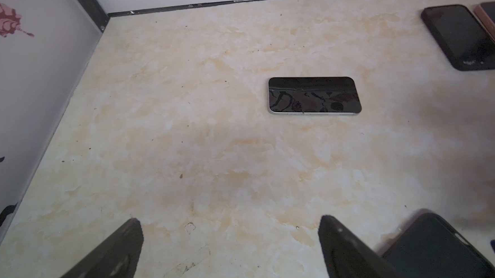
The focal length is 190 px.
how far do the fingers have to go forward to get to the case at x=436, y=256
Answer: Around 6 cm
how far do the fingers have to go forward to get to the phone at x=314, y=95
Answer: Around 24 cm
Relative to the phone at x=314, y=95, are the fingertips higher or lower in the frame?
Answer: Lower
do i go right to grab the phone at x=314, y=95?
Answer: Yep
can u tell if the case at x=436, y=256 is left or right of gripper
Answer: Right
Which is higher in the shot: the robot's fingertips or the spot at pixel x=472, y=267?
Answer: The robot's fingertips
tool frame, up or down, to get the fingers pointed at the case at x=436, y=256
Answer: Down
